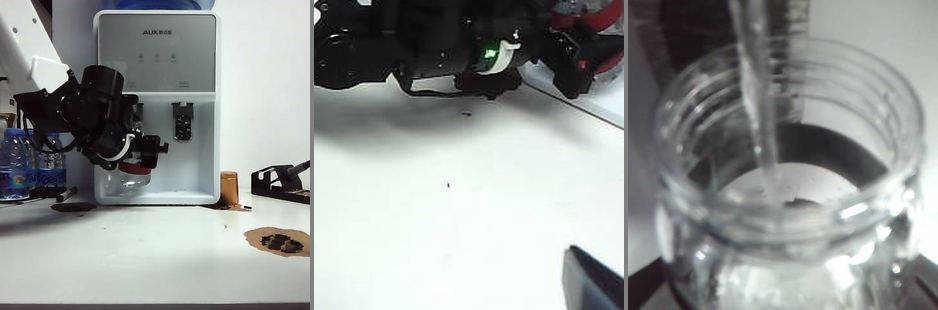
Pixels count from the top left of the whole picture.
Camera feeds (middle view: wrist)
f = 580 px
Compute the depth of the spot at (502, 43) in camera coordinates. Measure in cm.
The depth is 46.6 centimeters.
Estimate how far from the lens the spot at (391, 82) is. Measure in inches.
25.6 inches from the camera.
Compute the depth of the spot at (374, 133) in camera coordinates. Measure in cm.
59.9 centimeters, roughly.
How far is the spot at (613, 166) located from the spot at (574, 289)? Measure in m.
Straight line: 0.467 meters.
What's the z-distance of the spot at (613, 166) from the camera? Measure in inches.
Around 21.5 inches.
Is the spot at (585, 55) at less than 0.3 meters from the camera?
No
